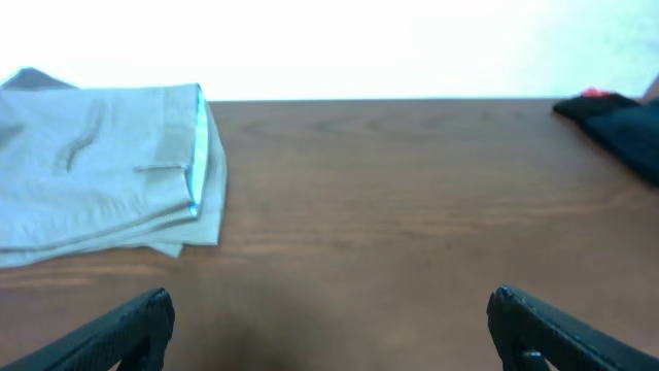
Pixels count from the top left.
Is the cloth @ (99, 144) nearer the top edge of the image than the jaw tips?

yes

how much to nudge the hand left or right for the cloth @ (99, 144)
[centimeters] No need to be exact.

left 25 cm

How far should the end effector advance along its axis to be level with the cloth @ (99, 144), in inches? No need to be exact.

approx. 10 in

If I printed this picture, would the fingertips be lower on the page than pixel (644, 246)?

yes

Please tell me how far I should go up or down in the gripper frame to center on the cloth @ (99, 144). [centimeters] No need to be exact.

down 4 cm

